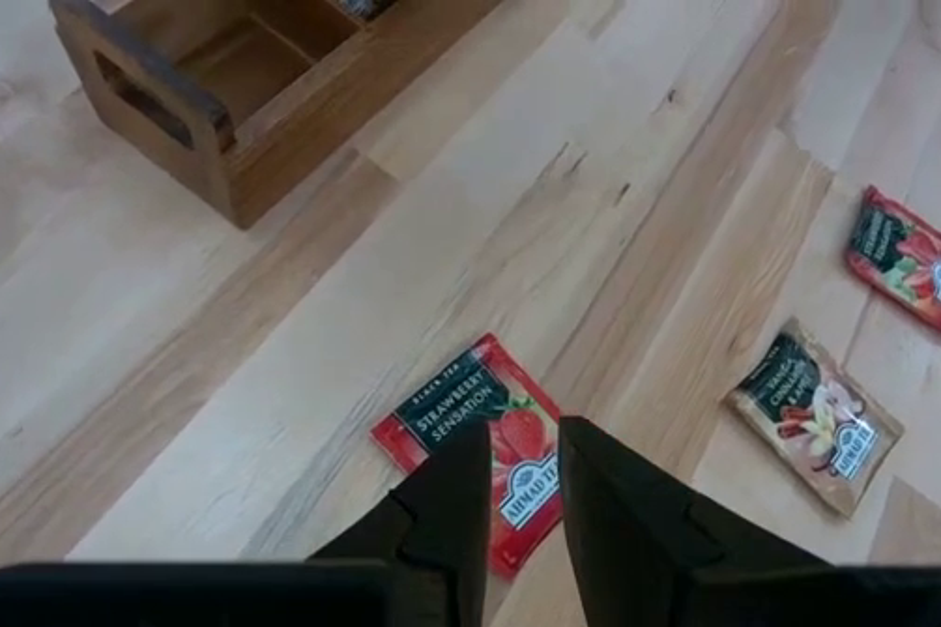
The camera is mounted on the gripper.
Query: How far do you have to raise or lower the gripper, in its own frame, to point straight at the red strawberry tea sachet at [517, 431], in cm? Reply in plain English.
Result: The gripper's vertical error to the red strawberry tea sachet at [517, 431], expressed in its own frame, is 6.1 centimetres down.
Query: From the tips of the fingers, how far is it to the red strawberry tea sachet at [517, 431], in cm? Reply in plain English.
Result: From the fingertips, the distance to the red strawberry tea sachet at [517, 431] comes to 13.5 centimetres.
